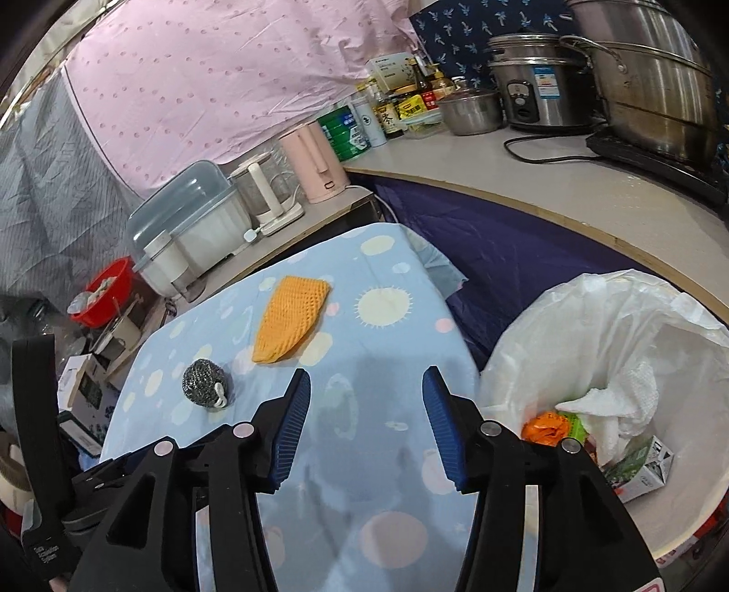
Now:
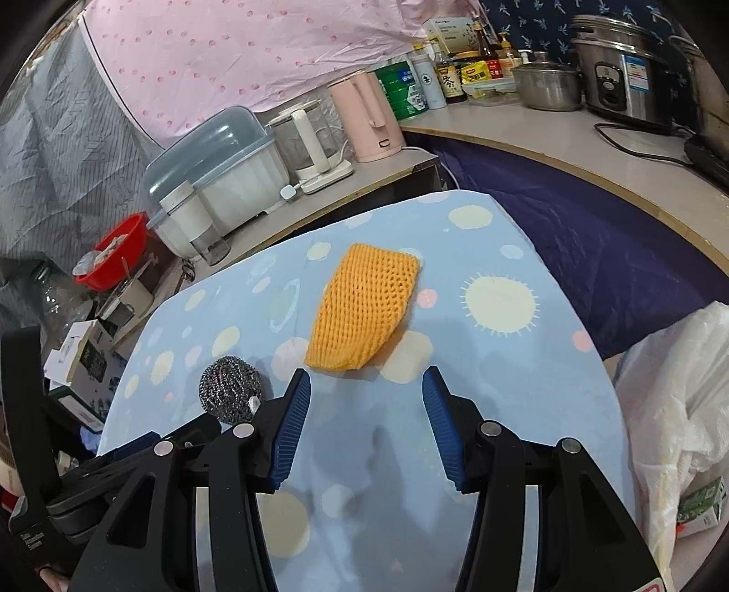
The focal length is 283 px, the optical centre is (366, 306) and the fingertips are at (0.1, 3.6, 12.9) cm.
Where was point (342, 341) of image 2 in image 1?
[272, 342]
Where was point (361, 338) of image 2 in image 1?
[283, 338]
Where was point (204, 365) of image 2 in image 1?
[186, 368]
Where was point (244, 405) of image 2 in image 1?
[212, 389]
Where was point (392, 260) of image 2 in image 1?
[309, 285]
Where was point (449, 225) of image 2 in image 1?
[359, 254]
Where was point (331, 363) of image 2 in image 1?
[264, 356]
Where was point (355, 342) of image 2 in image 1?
[279, 342]
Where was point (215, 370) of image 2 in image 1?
[193, 368]
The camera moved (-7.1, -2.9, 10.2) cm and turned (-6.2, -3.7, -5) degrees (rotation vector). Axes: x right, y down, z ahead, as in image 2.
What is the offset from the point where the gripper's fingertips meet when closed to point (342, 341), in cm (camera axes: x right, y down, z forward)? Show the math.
Match in image 1: (272, 342)
Lens distortion: too large to triangulate
Depth by eye ≈ 22.3 cm
Right of the camera = (x - centre x) · depth / focal length = (342 - 366) · 22.3 / 283 = -1.9 cm
Down from the camera = (y - centre y) · depth / focal length = (341 - 306) · 22.3 / 283 = 2.8 cm
From the fingertips = (right, down, depth) - fingertips = (-1.9, 2.8, 22.3) - (0.1, 3.6, 12.9) = (-2.0, -0.8, 9.4) cm
Between the fingers? no
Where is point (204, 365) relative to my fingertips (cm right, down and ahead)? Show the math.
Match in image 1: (186, 368)
Lens distortion: too large to triangulate
Depth by eye ≈ 29.7 cm
Right of the camera ≈ -19.6 cm
Down from the camera ≈ 7.2 cm
From the fingertips = (right, down, depth) - fingertips = (-19.6, 7.2, 29.7) - (0.1, 3.6, 12.9) = (-19.7, 3.6, 16.8) cm
Between the fingers? no
